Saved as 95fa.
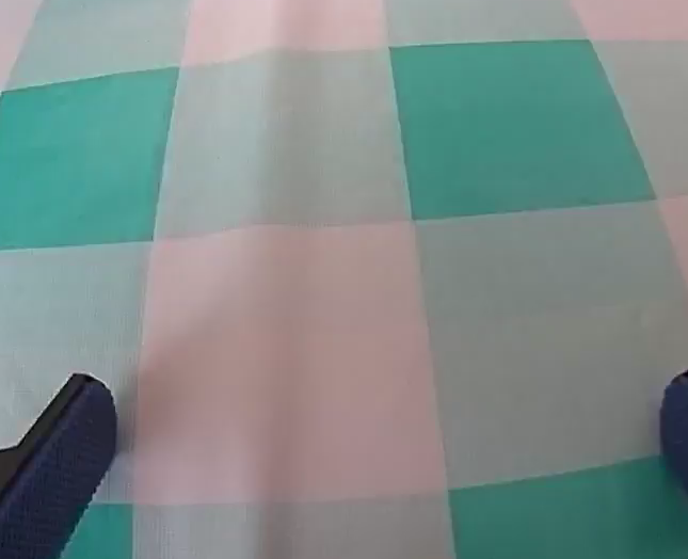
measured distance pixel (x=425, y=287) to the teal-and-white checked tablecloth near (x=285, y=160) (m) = 0.045
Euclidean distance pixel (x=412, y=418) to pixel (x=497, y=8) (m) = 0.120
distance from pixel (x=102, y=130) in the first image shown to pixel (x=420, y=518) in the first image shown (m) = 0.118
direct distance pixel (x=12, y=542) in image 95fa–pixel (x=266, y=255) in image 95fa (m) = 0.078
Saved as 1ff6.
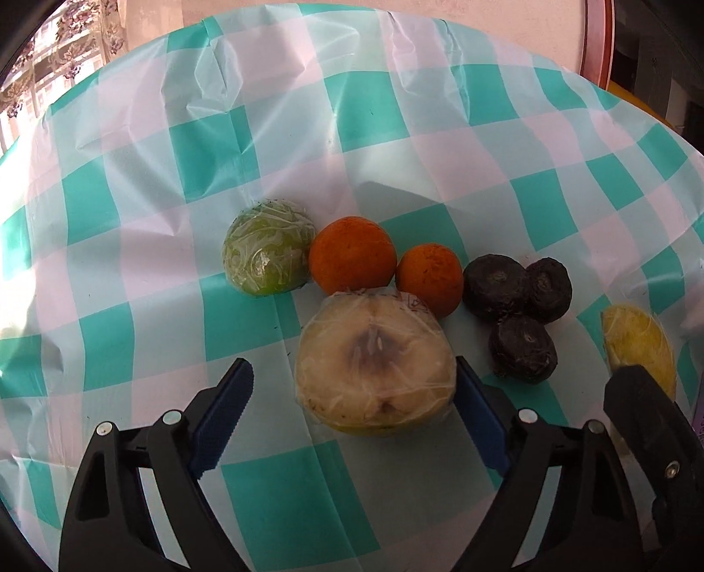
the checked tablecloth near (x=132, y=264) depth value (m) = 0.140
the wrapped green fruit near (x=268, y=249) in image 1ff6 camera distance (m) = 0.133
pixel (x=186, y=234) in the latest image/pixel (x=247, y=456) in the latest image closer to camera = pixel (x=247, y=456) in the latest image
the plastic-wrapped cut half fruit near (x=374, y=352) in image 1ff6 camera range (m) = 0.095
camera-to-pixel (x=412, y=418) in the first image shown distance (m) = 0.117
